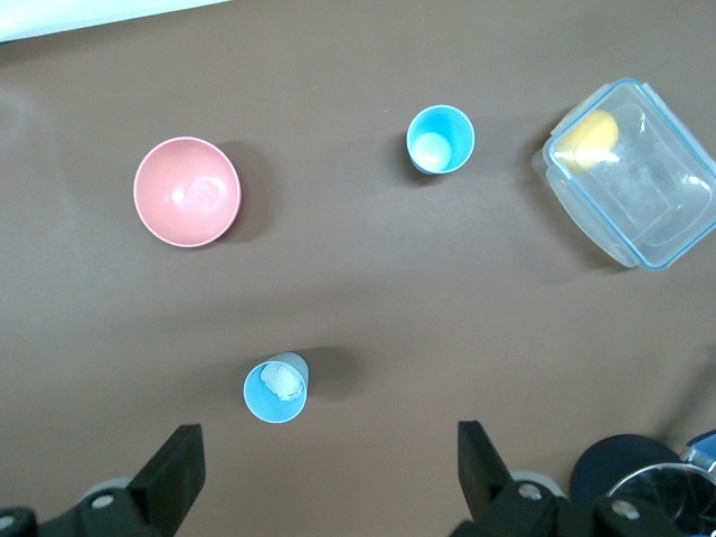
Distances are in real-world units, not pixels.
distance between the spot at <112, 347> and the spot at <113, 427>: 11.8 cm.
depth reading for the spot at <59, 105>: 58.5 cm.
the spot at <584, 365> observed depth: 58.2 cm.
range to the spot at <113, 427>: 61.7 cm.
